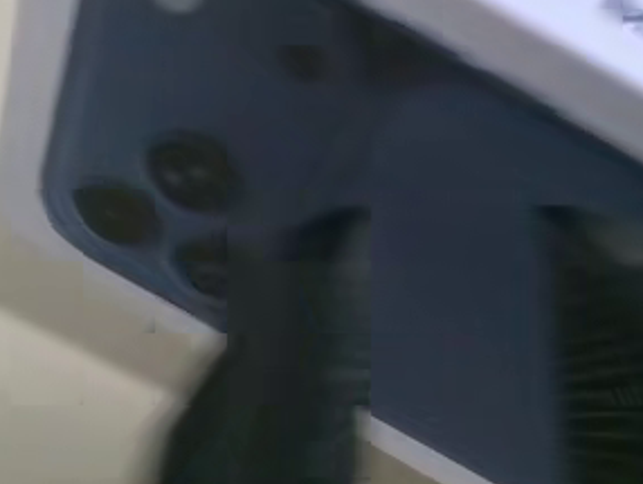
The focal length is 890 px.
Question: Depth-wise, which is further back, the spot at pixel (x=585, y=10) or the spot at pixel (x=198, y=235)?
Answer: The spot at pixel (x=198, y=235) is further away.

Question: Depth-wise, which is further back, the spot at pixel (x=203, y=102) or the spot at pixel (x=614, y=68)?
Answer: The spot at pixel (x=203, y=102) is further away.

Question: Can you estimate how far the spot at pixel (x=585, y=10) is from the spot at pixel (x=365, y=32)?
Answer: roughly 2.9 centimetres

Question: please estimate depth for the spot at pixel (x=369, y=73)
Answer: 12.2 centimetres.

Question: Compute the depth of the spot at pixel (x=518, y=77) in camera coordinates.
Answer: 11.3 centimetres.

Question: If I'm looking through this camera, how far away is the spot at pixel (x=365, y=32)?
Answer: The spot at pixel (x=365, y=32) sits about 11.8 centimetres away.

